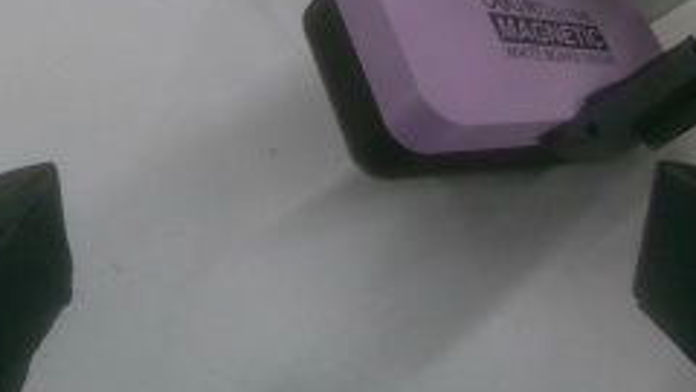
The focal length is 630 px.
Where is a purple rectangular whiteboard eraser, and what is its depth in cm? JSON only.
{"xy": [468, 39], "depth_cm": 13.9}
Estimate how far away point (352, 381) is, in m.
0.149
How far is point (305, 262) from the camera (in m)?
0.173
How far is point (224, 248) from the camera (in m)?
0.177
